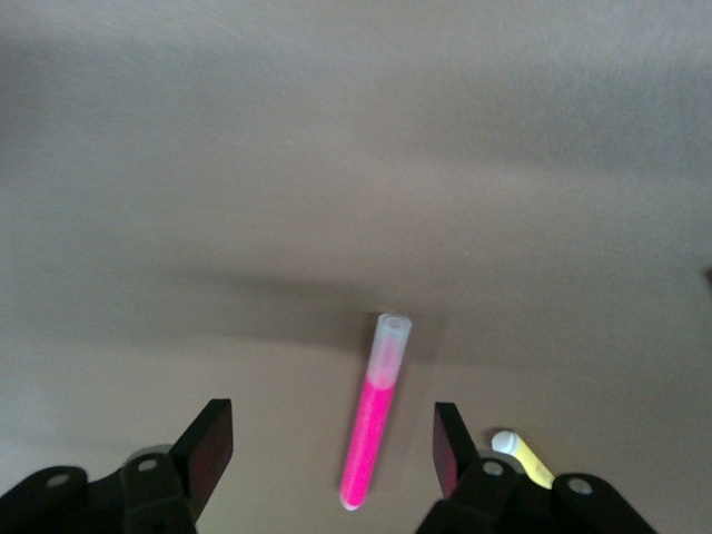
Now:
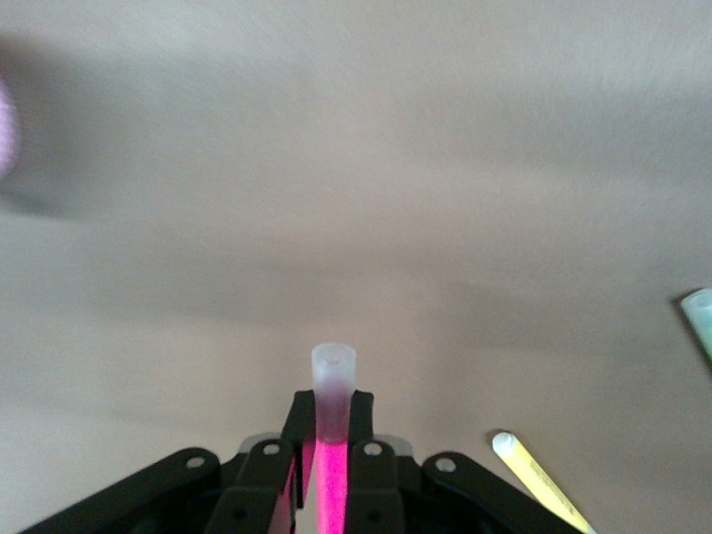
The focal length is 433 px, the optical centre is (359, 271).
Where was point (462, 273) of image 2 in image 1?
[453, 244]
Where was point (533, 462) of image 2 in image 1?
[538, 463]
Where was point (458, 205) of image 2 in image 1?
[448, 159]
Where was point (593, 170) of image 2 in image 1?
[615, 110]
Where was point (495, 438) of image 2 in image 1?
[495, 438]
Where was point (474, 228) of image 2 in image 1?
[467, 189]
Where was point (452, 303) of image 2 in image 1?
[442, 281]
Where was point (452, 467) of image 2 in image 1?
on the gripper
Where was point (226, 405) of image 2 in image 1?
[184, 406]
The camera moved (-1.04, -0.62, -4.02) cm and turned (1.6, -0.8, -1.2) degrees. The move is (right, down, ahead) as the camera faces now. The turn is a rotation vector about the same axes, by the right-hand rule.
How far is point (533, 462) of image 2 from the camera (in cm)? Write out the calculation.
Match in image 1: (538, 463)
Lens distortion: small
With the camera's turn undone = (538, 463) rotated by (-1.6, 0.8, 1.2) degrees = (543, 483)
Shift in y = 483 - 462 = 21 px
Pixels from centre = 483 - 271 = 212 px
Depth = (focal length * move down - pixels from centre * move ahead) / shift = (433 * (-0.62) - 212 * (-4.02)) / 21 = (-268.46 - (-852.24)) / 21 = 583.78 / 21 = 27.8 cm
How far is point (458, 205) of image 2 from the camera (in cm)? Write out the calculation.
Match in image 1: (448, 159)
Lens distortion: small
With the camera's turn undone = (448, 159) rotated by (-1.6, 0.8, 1.2) degrees = (456, 173)
Shift in y = 173 - 205 = -32 px
Pixels from centre = 173 - 271 = -98 px
Depth = (focal length * move down - pixels from centre * move ahead) / shift = (433 * (-0.62) - (-98) * (-4.02)) / (-32) = (-268.46 - 393.96) / (-32) = -662.42 / (-32) = 20.7 cm
